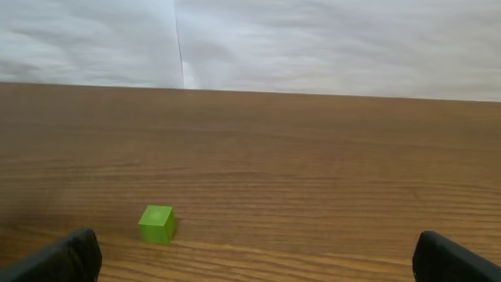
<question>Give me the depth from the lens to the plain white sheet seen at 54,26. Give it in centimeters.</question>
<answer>Approximately 62.9 cm.</answer>
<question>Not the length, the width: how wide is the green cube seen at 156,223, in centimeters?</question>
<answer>Approximately 3.5 cm.</answer>
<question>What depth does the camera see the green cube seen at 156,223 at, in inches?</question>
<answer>Approximately 12.0 in.</answer>
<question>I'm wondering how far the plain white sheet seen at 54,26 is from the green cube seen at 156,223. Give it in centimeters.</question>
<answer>Approximately 54.2 cm.</answer>
